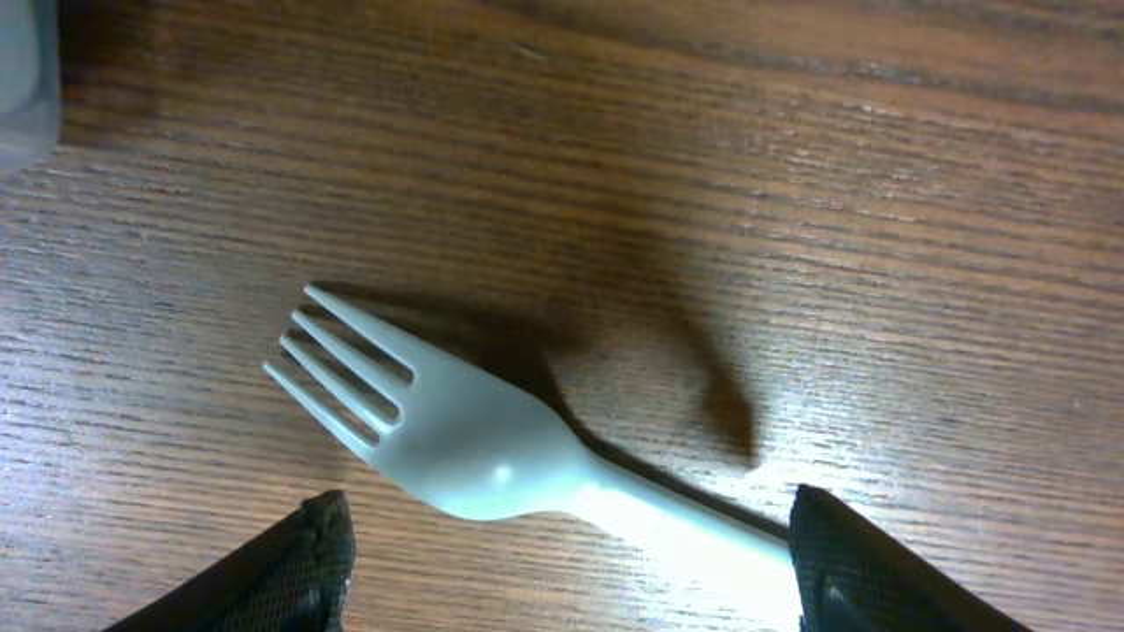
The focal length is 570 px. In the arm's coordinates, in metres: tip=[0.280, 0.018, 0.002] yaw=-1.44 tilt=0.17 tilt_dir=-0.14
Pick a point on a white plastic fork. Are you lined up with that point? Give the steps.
White plastic fork: pixel (482, 453)
Where the gripper would land: (554, 504)
Error right in the picture: about -0.013 m
Error up in the picture: about 0.012 m
Picture right, in the arm's axes = (cos(yaw), sin(yaw)) = (cos(-1.44), sin(-1.44)) = (0.130, -0.991)
Picture up, in the arm's axes = (-sin(yaw), cos(yaw)) = (0.991, 0.130)
Move = error right * picture right + error up * picture up = -0.013 * (0.130, -0.991) + 0.012 * (0.991, 0.130) = (0.010, 0.014) m
Target = tip + move = (0.280, 0.018) + (0.010, 0.014) = (0.290, 0.032) m
Length of the move = sqrt(0.010^2 + 0.014^2) = 0.017 m
Lined up (within 0.02 m)? 0.017 < 0.02, so yes
